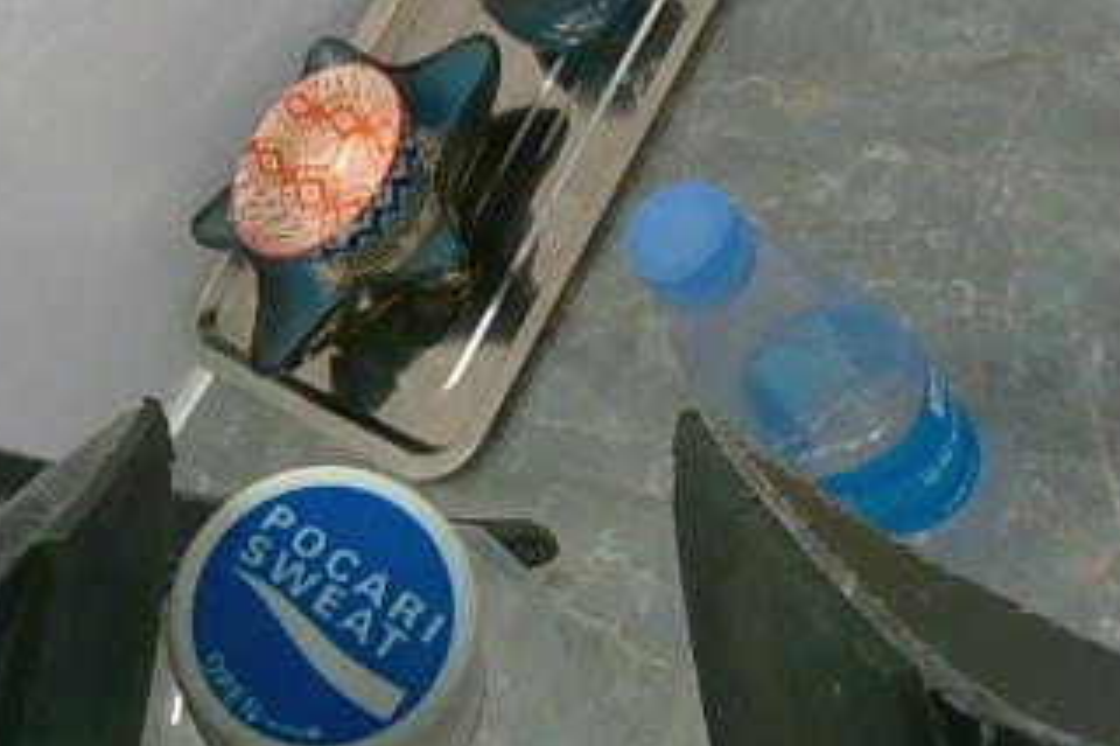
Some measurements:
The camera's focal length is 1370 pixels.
Suppose you trimmed away the right half of the picture. Would most of the blue bottle at (792, 355) remain?
No
Sharing only one half of the picture, right or left, which half would mostly show the blue bottle at (792, 355)?
Right
